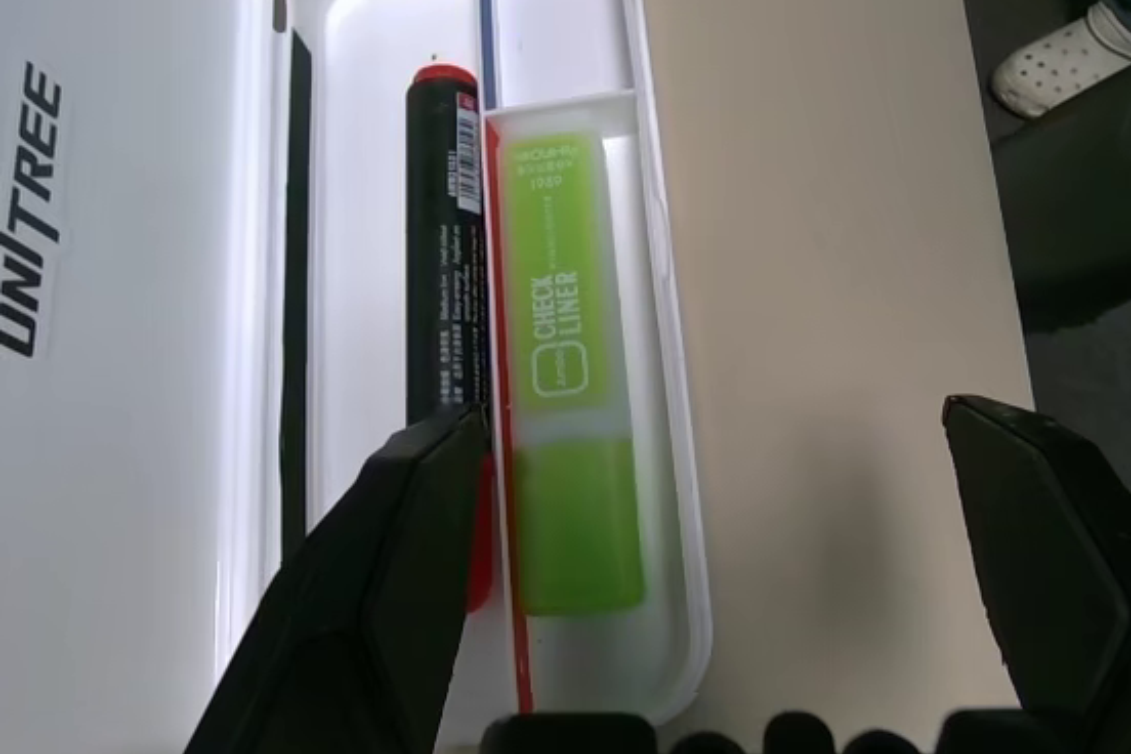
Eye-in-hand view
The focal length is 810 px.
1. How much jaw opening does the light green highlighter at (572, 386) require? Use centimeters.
about 2.3 cm
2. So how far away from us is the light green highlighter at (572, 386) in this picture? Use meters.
about 0.166 m
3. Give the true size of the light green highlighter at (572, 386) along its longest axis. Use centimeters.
about 10.4 cm
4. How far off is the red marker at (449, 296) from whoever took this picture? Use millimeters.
about 171 mm
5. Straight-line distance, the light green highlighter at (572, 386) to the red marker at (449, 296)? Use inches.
about 1.3 in
